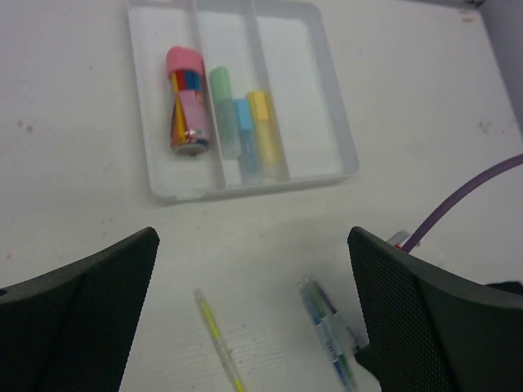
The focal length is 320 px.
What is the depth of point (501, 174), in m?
0.556
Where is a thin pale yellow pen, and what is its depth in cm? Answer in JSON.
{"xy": [224, 354], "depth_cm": 34.2}
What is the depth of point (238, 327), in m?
0.353
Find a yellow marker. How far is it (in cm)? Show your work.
Position in the image: (267, 143)
Edge pixels: (258, 91), (274, 178)
Apparent size = sqrt((274 - 258)^2 + (178 - 91)^2) = 88 px
Actual size ≈ 11.5 cm
Depth = focal length * actual size / apparent size = 320 * 11.5 / 88 = 41.8 cm
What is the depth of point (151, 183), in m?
0.348
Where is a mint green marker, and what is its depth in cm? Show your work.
Position in the image: (218, 77)
Edge pixels: (217, 67), (233, 159)
Apparent size = sqrt((233 - 217)^2 + (159 - 67)^2) = 93 px
Actual size ≈ 11.8 cm
Depth = focal length * actual size / apparent size = 320 * 11.8 / 93 = 40.6 cm
